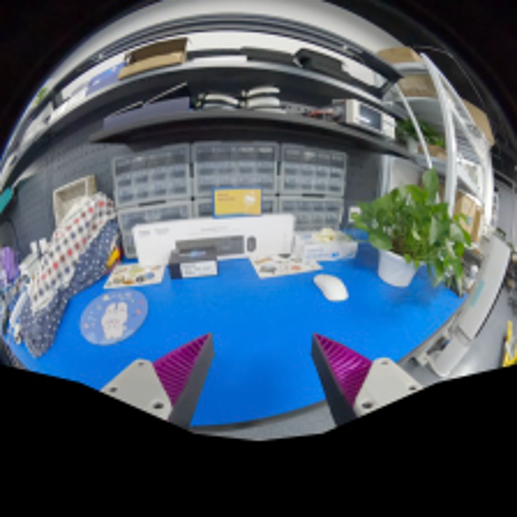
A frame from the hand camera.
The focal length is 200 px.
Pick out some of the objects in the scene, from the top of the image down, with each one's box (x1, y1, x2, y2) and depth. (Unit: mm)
- white electronic device: [344, 99, 395, 138]; 434 mm
- clear plastic drawer cabinet: [192, 141, 279, 196]; 580 mm
- clear plastic drawer cabinet: [279, 143, 346, 198]; 655 mm
- clear plastic drawer cabinet: [113, 145, 192, 208]; 557 mm
- yellow box: [212, 187, 261, 217]; 584 mm
- white electronic device: [132, 215, 295, 265]; 656 mm
- white tissue box: [293, 231, 358, 261]; 625 mm
- small black box: [168, 247, 217, 279]; 548 mm
- sticker sheet: [249, 254, 321, 279]; 624 mm
- sticker sheet: [104, 263, 164, 289]; 563 mm
- white computer mouse: [314, 275, 349, 302]; 482 mm
- round bunny mouse pad: [81, 289, 148, 346]; 377 mm

